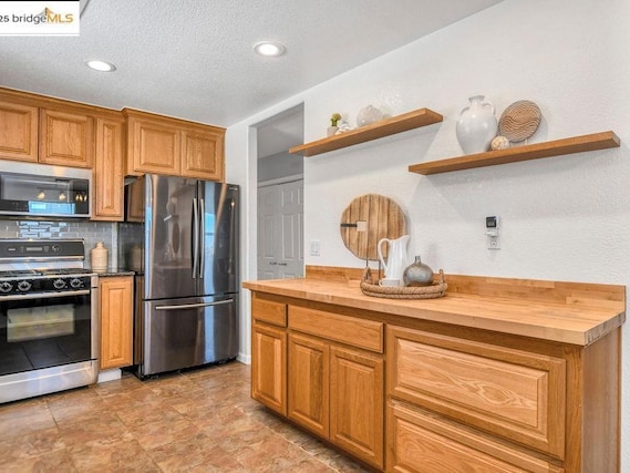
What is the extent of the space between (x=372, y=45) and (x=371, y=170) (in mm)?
753

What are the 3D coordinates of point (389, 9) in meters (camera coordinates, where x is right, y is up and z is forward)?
(0.38, 1.17, 2.08)

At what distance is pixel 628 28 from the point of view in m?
1.62

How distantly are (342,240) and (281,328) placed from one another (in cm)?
76

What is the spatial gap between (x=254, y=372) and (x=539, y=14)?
2.59m

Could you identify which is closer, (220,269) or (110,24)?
(110,24)

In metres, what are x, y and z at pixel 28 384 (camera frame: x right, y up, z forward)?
(-2.09, -1.08, 3.01)

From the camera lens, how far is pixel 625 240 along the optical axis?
1.62m

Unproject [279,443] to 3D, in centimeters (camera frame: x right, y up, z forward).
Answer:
(-20, -119, 234)

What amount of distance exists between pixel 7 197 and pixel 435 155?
10.4 ft

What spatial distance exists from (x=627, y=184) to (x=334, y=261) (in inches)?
69.3

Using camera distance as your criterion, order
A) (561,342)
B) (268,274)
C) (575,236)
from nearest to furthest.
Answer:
1. (561,342)
2. (575,236)
3. (268,274)

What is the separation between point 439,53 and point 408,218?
96cm

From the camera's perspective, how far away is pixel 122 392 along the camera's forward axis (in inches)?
124

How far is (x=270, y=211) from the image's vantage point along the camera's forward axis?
5535mm

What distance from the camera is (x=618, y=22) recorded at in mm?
1644

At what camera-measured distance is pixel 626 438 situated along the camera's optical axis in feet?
5.22

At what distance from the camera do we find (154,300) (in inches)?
134

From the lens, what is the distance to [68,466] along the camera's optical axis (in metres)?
2.11

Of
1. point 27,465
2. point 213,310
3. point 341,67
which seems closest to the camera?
point 27,465

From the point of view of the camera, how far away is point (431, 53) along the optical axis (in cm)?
233

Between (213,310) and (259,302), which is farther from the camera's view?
(213,310)

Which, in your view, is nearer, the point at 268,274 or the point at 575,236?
the point at 575,236
